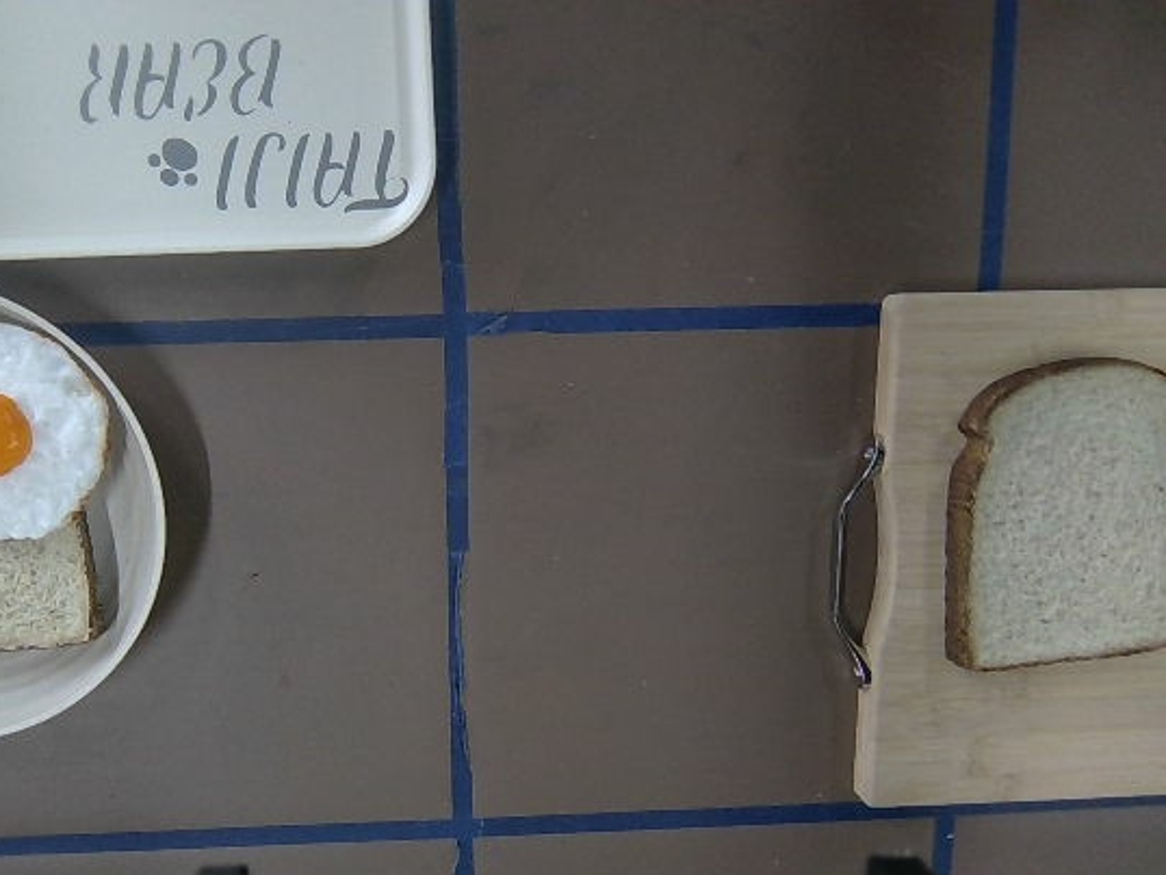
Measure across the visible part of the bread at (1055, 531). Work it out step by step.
Real span ≈ 13.6 cm
Opposite edges: (1055, 362), (1055, 661)
Span in the image = 661 − 362 = 299 px
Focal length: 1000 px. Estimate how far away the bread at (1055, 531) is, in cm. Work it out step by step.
Depth = focal length × real span ÷ span in the image = 1000 × 13.6 ÷ 299 = 45.5 cm
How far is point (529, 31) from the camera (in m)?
0.42
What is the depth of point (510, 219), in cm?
43.3
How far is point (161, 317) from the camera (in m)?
0.44
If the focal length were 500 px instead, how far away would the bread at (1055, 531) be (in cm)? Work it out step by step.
Depth = focal length × real span ÷ span in the image = 500 × 13.6 ÷ 299 = 22.7 cm
